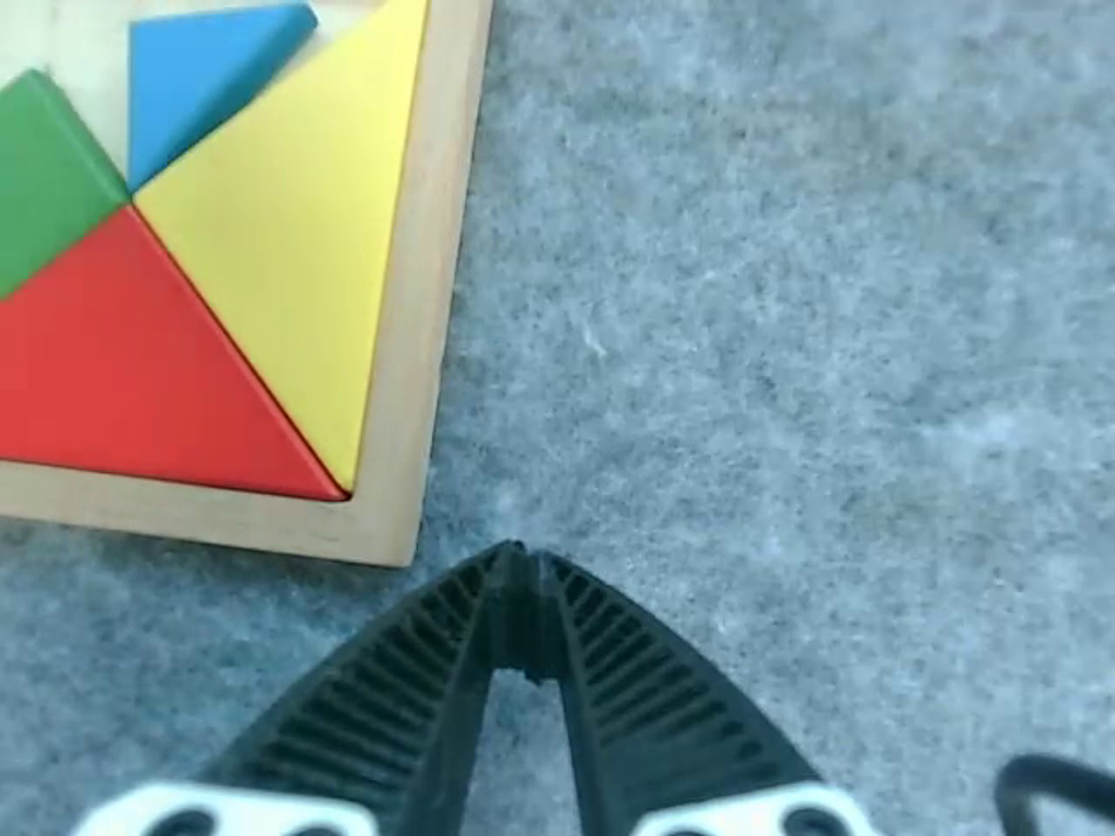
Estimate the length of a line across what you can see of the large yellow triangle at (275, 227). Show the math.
Actual size ≈ 4.6 cm
Edge pixels: (140, 207), (389, 245)
Size in the image = √((389 − 140)² + (245 − 207)²) = 252 px
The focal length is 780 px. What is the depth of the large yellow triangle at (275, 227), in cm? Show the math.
Distance = focal length × actual size ÷ size in the image = 780 × 4.6 ÷ 252 = 14.2 cm
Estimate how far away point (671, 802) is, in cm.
7.7
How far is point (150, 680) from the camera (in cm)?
13.9
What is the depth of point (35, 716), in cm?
14.0
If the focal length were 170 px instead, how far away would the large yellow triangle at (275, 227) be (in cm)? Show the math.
Distance = focal length × actual size ÷ size in the image = 170 × 4.6 ÷ 252 = 3.1 cm
